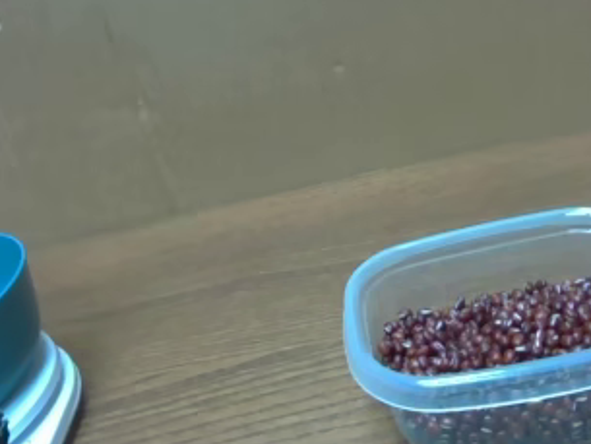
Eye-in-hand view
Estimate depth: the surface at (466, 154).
About 61.2 cm from the camera.
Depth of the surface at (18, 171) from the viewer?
About 63.9 cm from the camera.
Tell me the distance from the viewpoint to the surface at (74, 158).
Looks like 63.1 cm.
